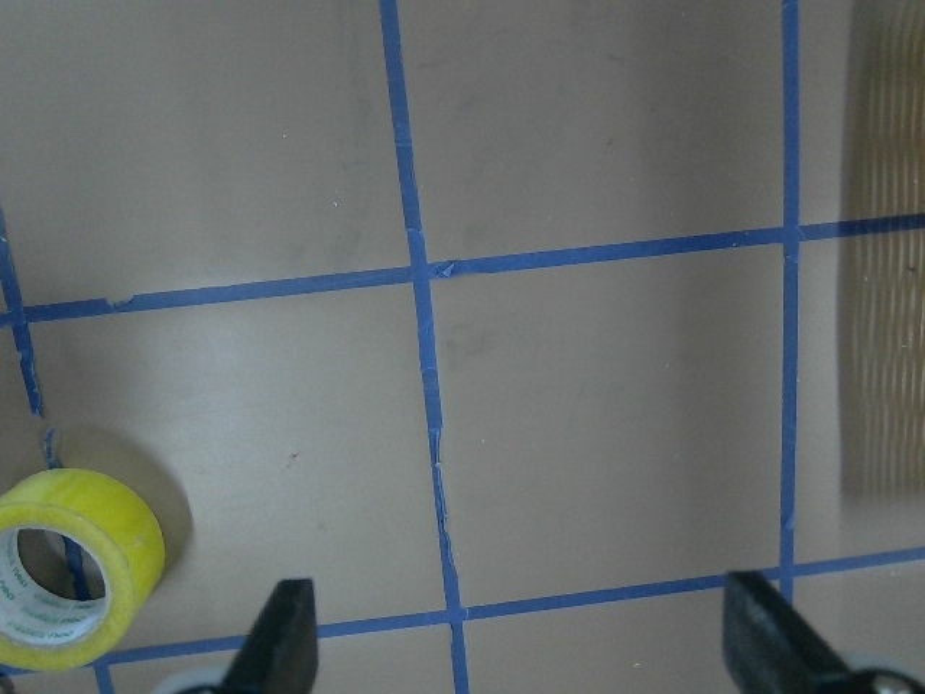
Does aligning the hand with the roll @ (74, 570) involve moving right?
nope

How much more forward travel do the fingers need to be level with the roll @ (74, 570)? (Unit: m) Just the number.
0.272

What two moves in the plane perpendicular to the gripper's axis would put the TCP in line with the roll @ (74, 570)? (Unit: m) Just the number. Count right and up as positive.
(-0.275, -0.119)

